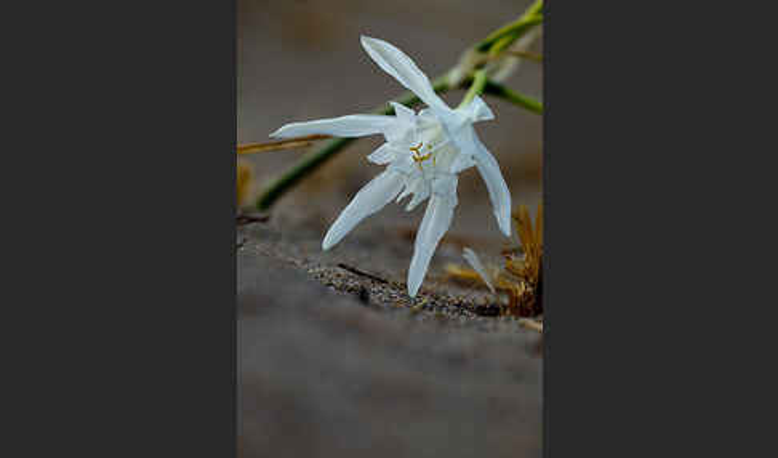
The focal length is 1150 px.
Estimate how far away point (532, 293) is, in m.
0.471
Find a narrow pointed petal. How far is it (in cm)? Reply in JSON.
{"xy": [338, 127], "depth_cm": 45.0}
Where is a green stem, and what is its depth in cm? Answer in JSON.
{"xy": [332, 149], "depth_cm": 58.6}
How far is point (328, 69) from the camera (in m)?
0.593
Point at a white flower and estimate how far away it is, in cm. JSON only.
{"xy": [415, 159], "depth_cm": 44.3}
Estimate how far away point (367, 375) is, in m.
0.416
